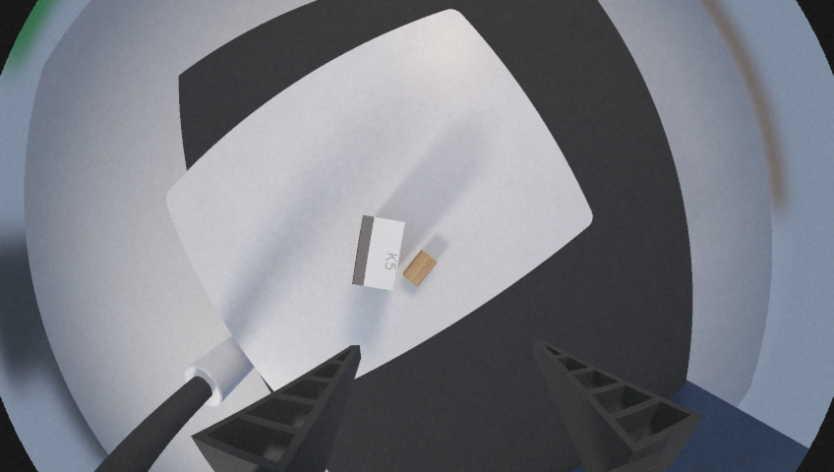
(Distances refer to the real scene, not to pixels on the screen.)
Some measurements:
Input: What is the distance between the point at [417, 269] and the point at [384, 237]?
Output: about 110 mm
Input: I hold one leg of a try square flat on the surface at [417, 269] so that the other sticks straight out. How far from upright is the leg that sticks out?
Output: about 1 deg
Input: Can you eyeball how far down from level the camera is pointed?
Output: about 85 deg
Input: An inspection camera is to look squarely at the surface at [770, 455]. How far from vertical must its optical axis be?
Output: about 90 deg
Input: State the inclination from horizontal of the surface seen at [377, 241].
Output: about 0 deg
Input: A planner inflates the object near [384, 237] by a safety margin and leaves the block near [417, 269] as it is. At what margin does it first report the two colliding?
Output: about 10 mm
